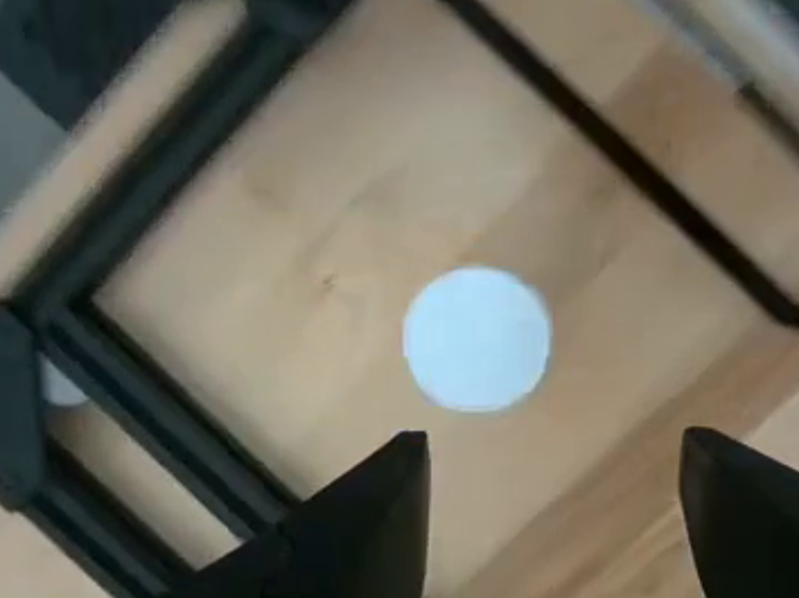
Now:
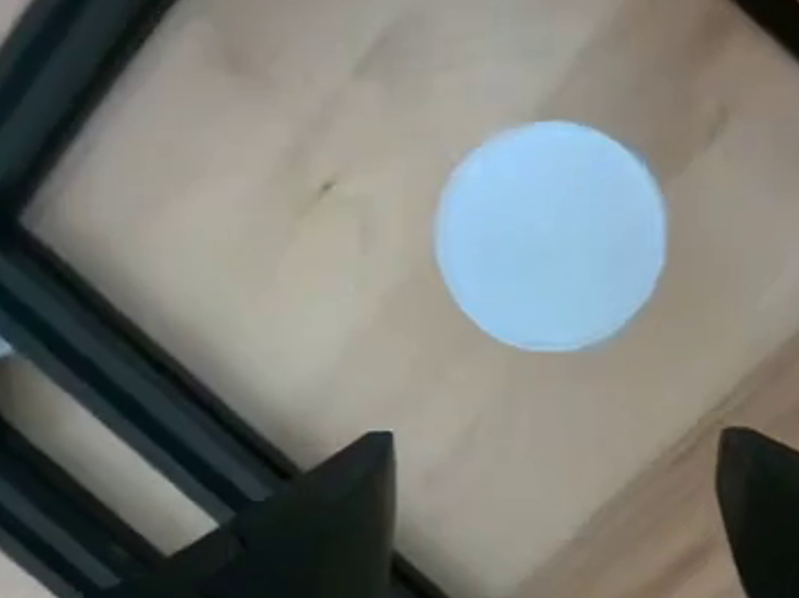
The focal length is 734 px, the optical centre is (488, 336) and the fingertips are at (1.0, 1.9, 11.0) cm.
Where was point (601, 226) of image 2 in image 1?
[505, 338]
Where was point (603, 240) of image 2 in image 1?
[506, 346]
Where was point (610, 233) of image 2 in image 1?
[510, 342]
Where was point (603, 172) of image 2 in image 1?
[507, 304]
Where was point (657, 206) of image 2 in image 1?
[546, 323]
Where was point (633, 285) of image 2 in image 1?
[529, 370]
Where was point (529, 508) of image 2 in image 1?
[465, 530]
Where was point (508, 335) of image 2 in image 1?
[447, 400]
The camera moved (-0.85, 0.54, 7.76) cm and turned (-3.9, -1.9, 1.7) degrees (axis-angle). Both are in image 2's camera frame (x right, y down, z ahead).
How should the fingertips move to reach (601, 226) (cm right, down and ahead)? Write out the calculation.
In image 1: (505, 338)
Lens distortion: small
With the camera's turn undone = (505, 338) rotated by (3.9, 1.9, -1.7) degrees = (529, 287)
Disparity in x = 529 - 601 = -72 px
Pixels from centre = 529 - 488 = 41 px
Depth = (focal length · move right - pixels from centre · move ahead) / disparity = (734 · (-0.85) - 41 · 7.76) / (-72) = (-623.9 - 318.16) / (-72) = -942.06 / (-72) = 13.1 cm
Right of the camera = (x - centre x) · depth / focal length = (601 - 488) · 13.1 / 734 = 2.0 cm
Down from the camera = (y - centre y) · depth / focal length = (226 - 336) · 13.1 / 734 = -2.0 cm
Offset = (right, down, depth) - fingertips = (2.0, -2.0, 13.1) - (1.0, 1.9, 11.0) = (1.0, -3.9, 2.1) cm
Is that point where the fingertips would close? no
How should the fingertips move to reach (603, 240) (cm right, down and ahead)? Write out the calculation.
In image 1: (506, 346)
Lens distortion: small
With the camera's turn undone = (506, 346) rotated by (3.9, 1.9, -1.7) degrees = (530, 295)
Disparity in x = 530 - 603 = -73 px
Pixels from centre = 530 - 488 = 42 px
Depth = (focal length · move right - pixels from centre · move ahead) / disparity = (734 · (-0.85) - 42 · 7.76) / (-73) = (-623.9 - 325.92) / (-73) = -949.82 / (-73) = 13.0 cm
Right of the camera = (x - centre x) · depth / focal length = (603 - 488) · 13.0 / 734 = 2.0 cm
Down from the camera = (y - centre y) · depth / focal length = (240 - 336) · 13.0 / 734 = -1.7 cm
Offset = (right, down, depth) - fingertips = (2.0, -1.7, 13.0) - (1.0, 1.9, 11.0) = (1.0, -3.6, 2.0) cm
Is that point where the fingertips would close? no
